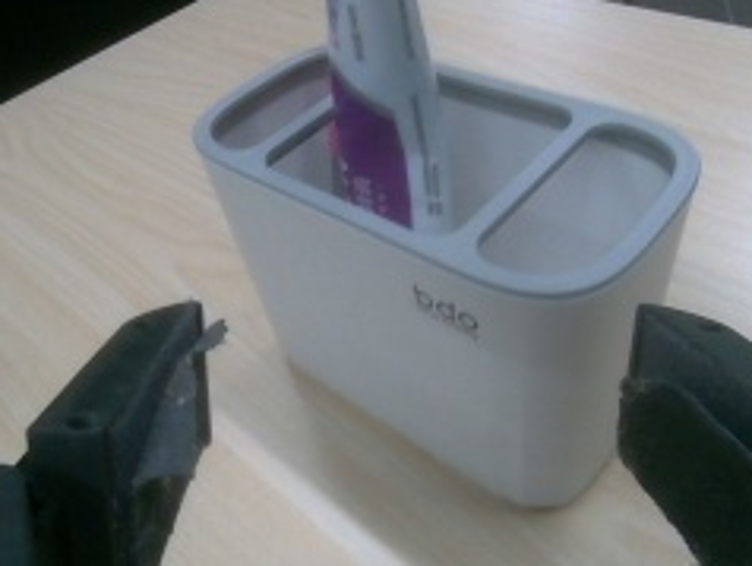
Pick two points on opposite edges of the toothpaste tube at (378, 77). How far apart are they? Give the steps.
Real size ≈ 2.9 cm
Edges: (332, 82), (435, 71)
Apparent size = √((435 - 332)² + (82 - 71)²) = 104 px
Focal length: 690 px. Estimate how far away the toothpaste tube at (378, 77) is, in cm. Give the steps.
Distance = focal length · real size / apparent size = 690 · 2.9 / 104 = 19.2 cm
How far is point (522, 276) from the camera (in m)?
0.16
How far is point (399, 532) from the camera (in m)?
0.24
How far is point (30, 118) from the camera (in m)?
0.50
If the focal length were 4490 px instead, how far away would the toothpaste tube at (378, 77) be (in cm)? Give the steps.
Distance = focal length · real size / apparent size = 4490 · 2.9 / 104 = 125.2 cm
